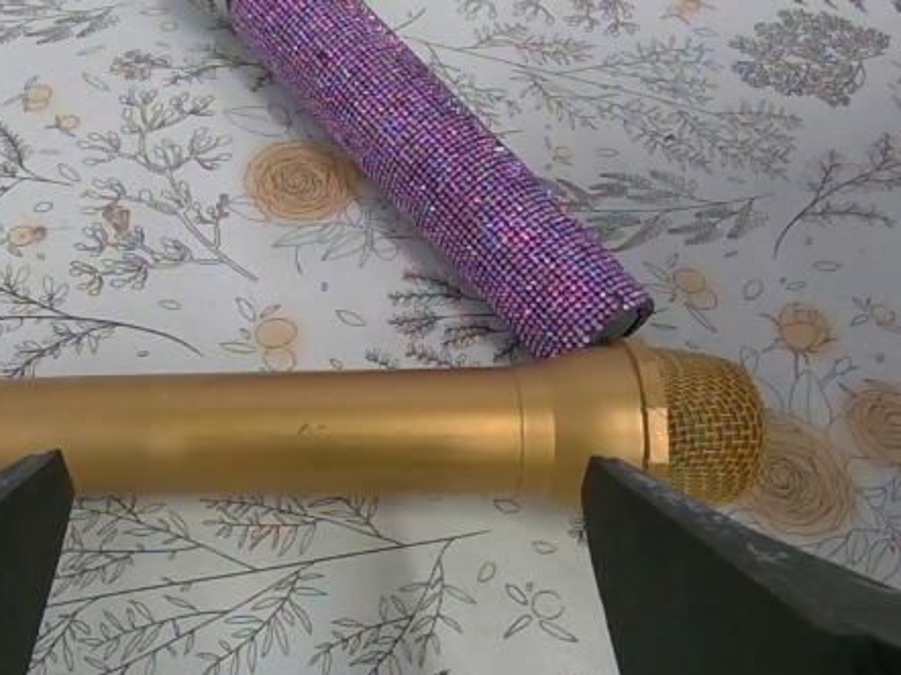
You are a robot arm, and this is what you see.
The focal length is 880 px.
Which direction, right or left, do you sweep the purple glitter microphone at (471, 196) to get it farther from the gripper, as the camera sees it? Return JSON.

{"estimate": "right"}

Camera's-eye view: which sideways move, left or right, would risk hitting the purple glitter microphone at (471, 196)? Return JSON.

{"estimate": "right"}

